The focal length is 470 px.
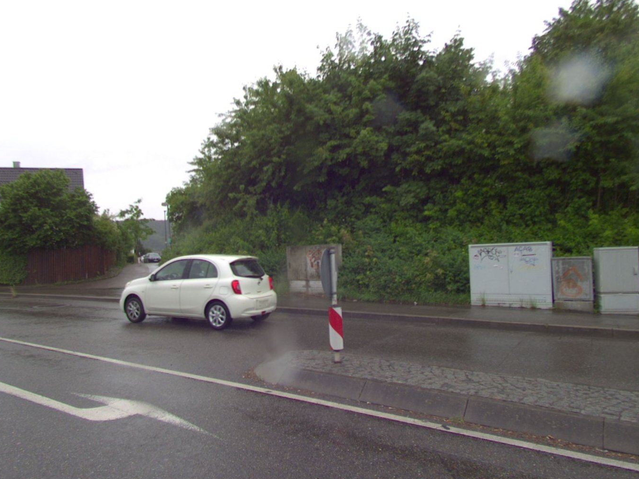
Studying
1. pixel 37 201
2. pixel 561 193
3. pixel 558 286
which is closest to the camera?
pixel 558 286

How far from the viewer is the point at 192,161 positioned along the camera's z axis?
995 inches

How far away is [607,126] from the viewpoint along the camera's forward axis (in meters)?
14.2

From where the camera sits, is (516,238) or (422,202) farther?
(422,202)

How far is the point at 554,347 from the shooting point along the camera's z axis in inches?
461

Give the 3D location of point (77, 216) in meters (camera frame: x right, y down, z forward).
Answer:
(-11.33, -1.05, 21.10)

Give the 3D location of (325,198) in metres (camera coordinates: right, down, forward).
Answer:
(0.17, -1.50, 17.94)

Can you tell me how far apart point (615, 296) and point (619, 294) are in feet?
0.28

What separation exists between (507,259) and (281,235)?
789 centimetres

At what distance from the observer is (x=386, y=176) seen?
16.9 metres

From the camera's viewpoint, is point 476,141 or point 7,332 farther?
point 476,141

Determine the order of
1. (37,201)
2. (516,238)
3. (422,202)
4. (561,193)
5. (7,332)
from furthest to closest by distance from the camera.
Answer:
(37,201) → (422,202) → (561,193) → (516,238) → (7,332)

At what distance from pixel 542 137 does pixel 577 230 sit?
8.86 ft

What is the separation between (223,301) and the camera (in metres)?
9.22

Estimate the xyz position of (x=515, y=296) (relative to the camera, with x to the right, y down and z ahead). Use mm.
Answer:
(4716, 1367, 12171)

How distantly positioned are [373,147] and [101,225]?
1566 cm

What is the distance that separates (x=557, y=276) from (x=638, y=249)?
161cm

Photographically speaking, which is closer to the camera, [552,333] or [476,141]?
[552,333]

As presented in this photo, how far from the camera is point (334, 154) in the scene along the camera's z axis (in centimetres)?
1620

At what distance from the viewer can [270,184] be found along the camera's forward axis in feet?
57.3

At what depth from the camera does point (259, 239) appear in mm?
18068

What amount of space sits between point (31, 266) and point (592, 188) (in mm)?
22741

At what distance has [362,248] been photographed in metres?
15.0
